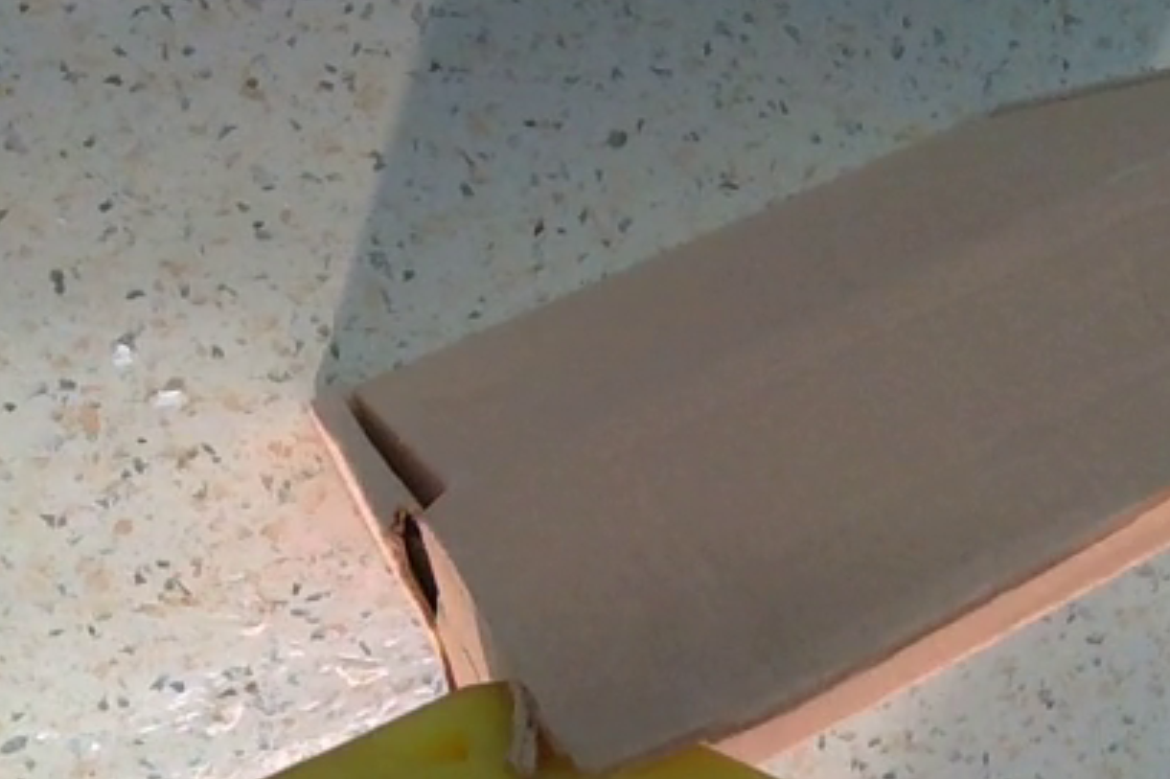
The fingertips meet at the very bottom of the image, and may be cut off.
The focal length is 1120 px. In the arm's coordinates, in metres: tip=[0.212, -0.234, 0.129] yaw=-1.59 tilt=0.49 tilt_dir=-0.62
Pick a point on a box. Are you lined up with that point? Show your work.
Box: at (748, 484)
Spot straight below the gripper: (348, 489)
Offset right in the picture: about 0.021 m
Offset up in the picture: about 0.022 m
Picture right, in the arm's axes = (cos(yaw), sin(yaw)) = (cos(-1.59), sin(-1.59)) = (-0.019, -1.000)
Picture up, in the arm's axes = (-sin(yaw), cos(yaw)) = (1.000, -0.019)
Move = offset right * picture right + offset up * picture up = 0.021 * (-0.019, -1.000) + 0.022 * (1.000, -0.019) = (0.022, -0.021) m
Target = tip + move = (0.212, -0.234) + (0.022, -0.021) = (0.234, -0.255) m
Length of the move = sqrt(0.022^2 + (-0.021)^2) = 0.030 m
Lined up (within 0.02 m)? 0.030 >= 0.02, so no
